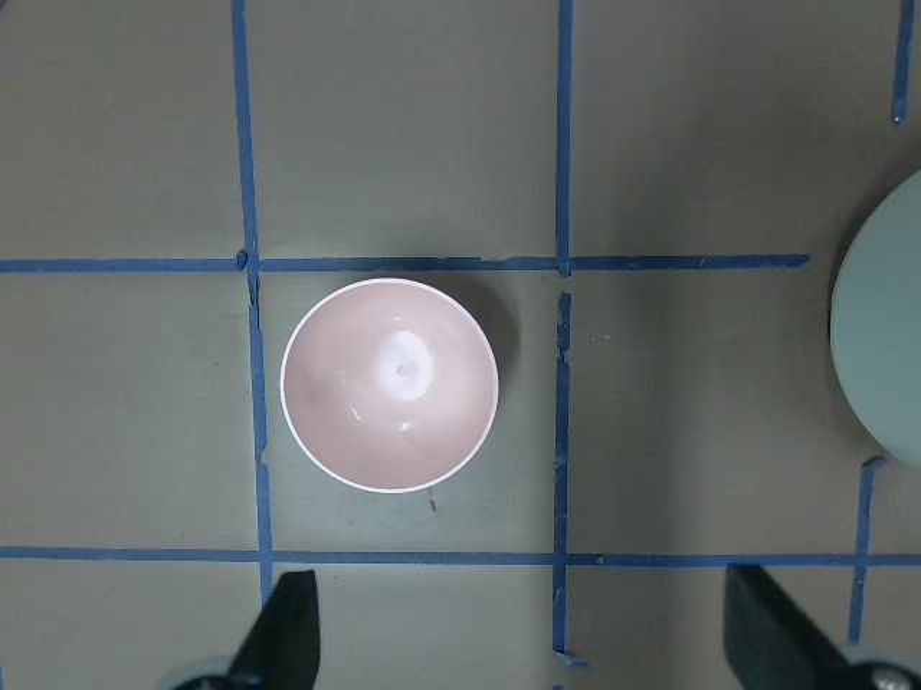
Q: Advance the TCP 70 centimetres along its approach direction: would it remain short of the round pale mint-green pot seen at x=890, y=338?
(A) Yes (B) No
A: B
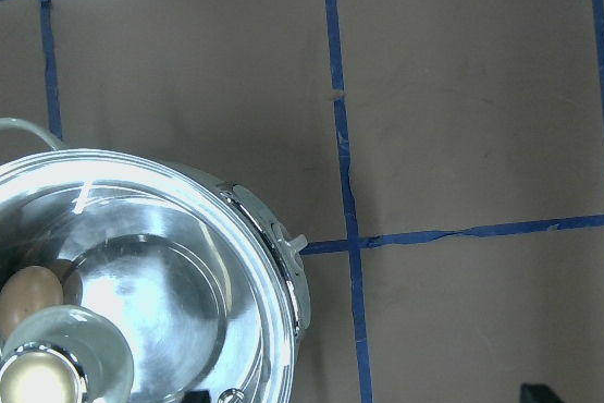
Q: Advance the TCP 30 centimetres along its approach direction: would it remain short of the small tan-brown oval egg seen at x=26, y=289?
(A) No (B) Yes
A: A
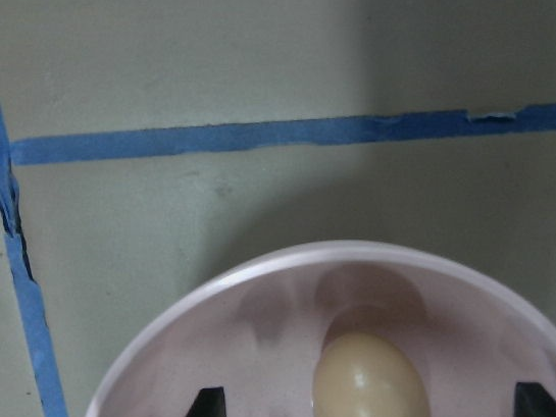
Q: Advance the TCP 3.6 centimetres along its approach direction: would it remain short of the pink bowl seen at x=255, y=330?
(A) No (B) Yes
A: A
